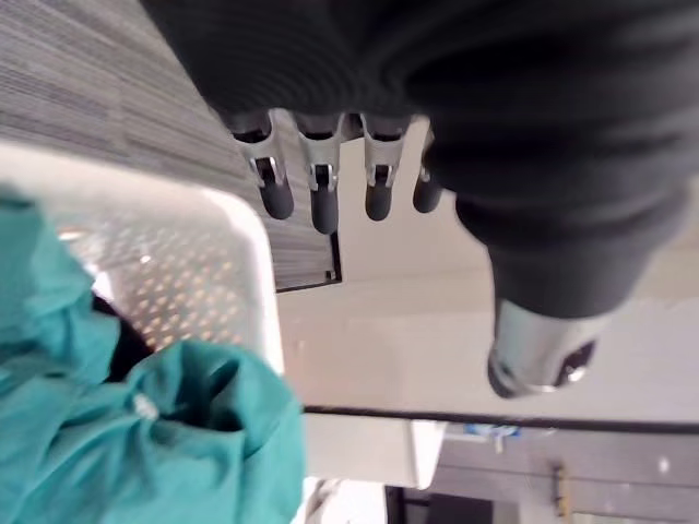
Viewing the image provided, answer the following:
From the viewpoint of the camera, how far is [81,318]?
0.521ft

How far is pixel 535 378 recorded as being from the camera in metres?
0.088

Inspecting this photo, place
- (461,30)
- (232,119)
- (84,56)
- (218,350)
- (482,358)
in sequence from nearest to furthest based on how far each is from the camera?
(461,30) < (232,119) < (218,350) < (482,358) < (84,56)

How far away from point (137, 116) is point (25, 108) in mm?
226

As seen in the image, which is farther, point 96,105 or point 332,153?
point 96,105

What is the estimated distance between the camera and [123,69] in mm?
770

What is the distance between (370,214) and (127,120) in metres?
0.850

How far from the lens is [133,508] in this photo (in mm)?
122

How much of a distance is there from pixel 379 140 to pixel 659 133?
0.109m

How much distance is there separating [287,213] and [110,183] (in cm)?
9.0

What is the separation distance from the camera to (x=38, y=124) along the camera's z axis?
601 mm

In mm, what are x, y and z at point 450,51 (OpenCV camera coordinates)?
(13, -32, 49)

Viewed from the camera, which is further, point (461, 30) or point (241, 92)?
point (241, 92)

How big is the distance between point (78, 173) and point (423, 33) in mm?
176

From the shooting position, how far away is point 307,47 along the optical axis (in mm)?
58

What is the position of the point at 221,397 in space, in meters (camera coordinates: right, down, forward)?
(-0.074, 0.068, 0.176)

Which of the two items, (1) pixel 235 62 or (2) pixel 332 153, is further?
(2) pixel 332 153

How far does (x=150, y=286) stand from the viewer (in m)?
0.266

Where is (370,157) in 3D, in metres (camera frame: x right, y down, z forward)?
(0.005, -0.054, 0.157)

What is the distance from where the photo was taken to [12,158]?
5.19 inches

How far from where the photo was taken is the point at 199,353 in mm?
199

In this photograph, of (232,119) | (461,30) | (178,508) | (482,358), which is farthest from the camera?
(482,358)

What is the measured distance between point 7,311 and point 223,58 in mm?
136
